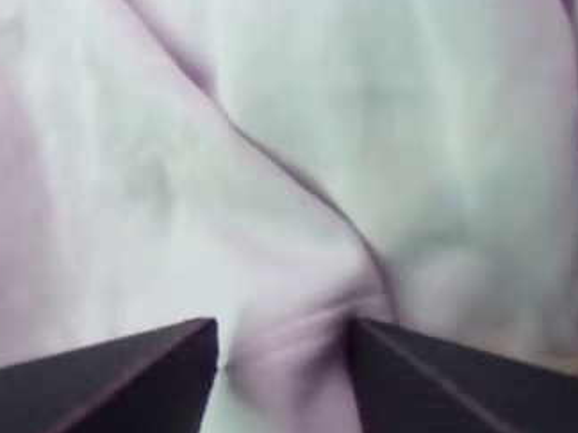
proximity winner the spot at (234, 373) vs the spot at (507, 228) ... the spot at (507, 228)
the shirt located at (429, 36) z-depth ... 3.3 inches
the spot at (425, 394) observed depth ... 2.8 inches
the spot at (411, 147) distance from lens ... 3.8 inches
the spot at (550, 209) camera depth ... 3.2 inches
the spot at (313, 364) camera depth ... 4.5 inches
